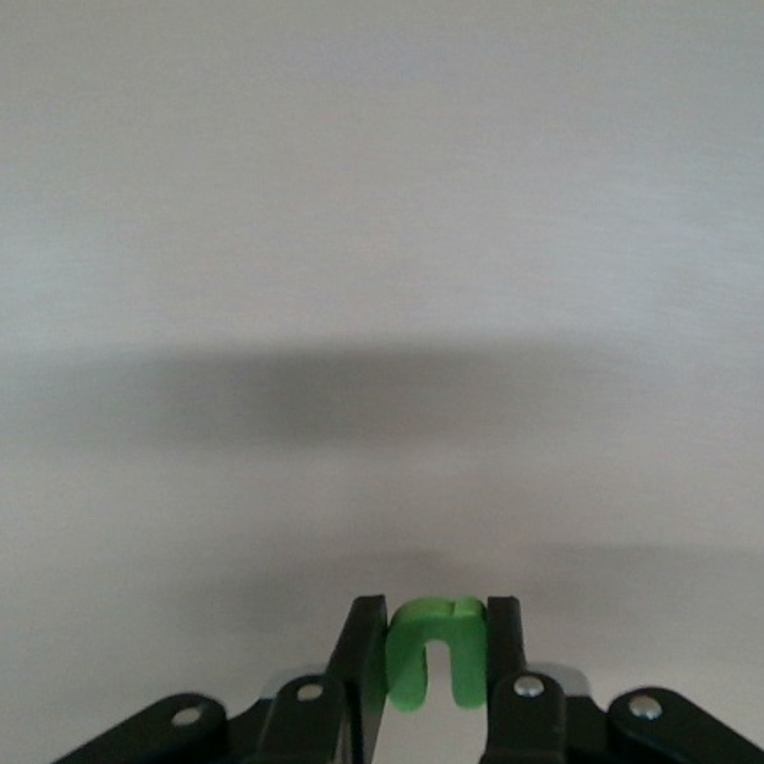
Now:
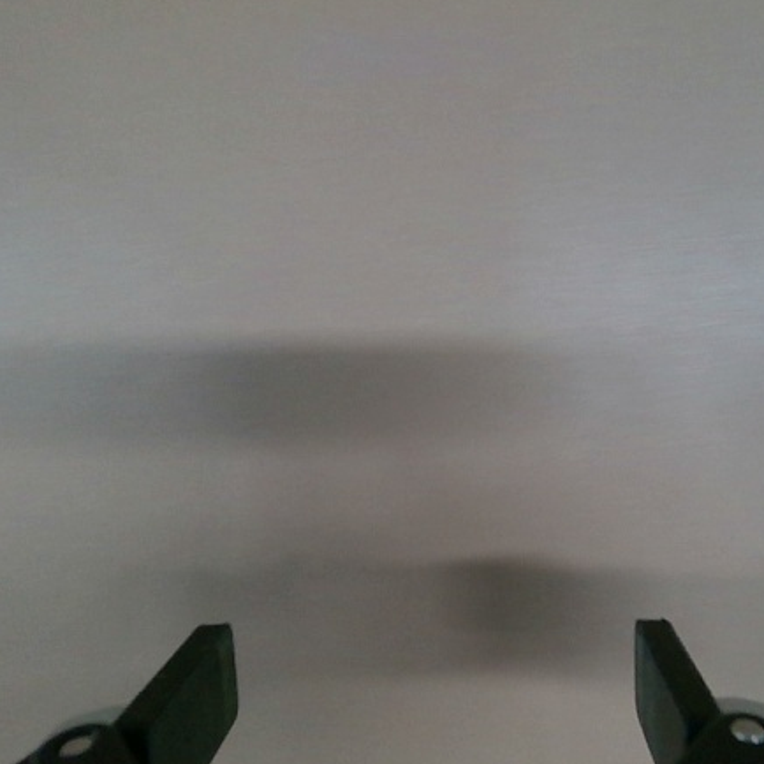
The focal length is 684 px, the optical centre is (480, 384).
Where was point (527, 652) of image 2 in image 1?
[176, 581]
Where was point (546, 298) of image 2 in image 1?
[160, 223]
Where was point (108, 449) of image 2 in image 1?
out of view
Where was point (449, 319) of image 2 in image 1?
[69, 250]
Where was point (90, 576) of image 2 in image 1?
out of view
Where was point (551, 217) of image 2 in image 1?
[158, 140]
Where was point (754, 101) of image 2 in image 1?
[348, 7]
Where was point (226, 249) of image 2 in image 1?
out of view
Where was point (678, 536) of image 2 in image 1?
[312, 456]
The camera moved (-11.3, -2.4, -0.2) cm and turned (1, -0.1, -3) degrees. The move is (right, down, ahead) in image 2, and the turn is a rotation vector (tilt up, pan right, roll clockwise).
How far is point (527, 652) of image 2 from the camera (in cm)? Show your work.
Match in image 1: (176, 581)
Lens distortion: small
Without the rotation = (176, 581) rotated by (-1, 0.1, 3) degrees = (166, 578)
Parallax in x = 166 − 527 = -361 px
Pixels from centre = 166 − 480 = -314 px
Depth = (focal length × move right − pixels from centre × move ahead) ÷ parallax = (684 × (-11.3) − (-314) × (-0.2)) ÷ (-361) = (-7729.2 − 62.8) ÷ (-361) = -7792 ÷ (-361) = 21.6 cm
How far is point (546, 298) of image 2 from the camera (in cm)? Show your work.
Match in image 1: (160, 223)
Lens distortion: small
Without the rotation = (160, 223) rotated by (-1, 0.1, 3) degrees = (171, 219)
Parallax in x = 171 − 546 = -375 px
Pixels from centre = 171 − 480 = -309 px
Depth = (focal length × move right − pixels from centre × move ahead) ÷ parallax = (684 × (-11.3) − (-309) × (-0.2)) ÷ (-375) = (-7729.2 − 61.8) ÷ (-375) = -7791 ÷ (-375) = 20.8 cm
